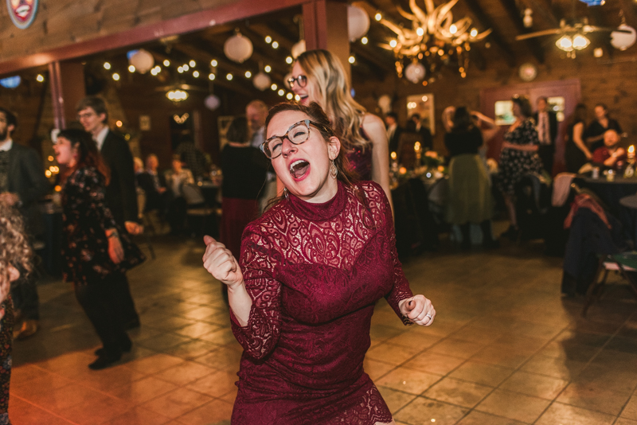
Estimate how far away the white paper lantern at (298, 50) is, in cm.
646.1
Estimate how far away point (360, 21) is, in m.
4.500
